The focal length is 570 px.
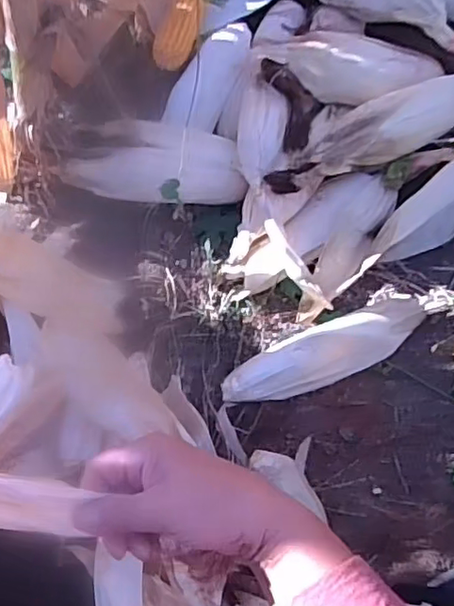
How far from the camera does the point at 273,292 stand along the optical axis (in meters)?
0.761

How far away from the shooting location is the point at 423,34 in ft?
2.585

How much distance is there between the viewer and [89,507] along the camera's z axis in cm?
31.8

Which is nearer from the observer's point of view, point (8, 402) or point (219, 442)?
point (8, 402)

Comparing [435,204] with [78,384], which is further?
[435,204]

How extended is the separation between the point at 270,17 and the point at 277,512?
2.273 feet

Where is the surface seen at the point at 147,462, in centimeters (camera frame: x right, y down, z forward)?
(-4.8, 9.6, 32.7)

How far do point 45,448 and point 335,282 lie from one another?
401 millimetres

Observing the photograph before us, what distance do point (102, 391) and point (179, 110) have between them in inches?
15.19

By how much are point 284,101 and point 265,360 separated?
0.307 metres

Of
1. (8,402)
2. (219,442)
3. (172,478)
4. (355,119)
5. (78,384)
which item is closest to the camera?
(172,478)

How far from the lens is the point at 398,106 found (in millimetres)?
721

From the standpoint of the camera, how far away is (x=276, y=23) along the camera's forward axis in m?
0.811

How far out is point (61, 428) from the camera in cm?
56.3

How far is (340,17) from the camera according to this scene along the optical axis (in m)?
0.814

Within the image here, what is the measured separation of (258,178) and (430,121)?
207 millimetres

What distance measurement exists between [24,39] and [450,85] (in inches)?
19.22

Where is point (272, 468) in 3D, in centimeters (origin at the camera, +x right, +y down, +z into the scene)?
(4.7, 17.9, 60.0)

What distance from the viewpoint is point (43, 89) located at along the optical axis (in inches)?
22.97

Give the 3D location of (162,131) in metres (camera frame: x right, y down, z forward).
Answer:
(-0.086, -0.205, 0.749)

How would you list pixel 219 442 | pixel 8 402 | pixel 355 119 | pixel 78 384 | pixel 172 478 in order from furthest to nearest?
pixel 355 119 > pixel 219 442 > pixel 78 384 > pixel 8 402 > pixel 172 478

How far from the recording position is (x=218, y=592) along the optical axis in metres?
0.578
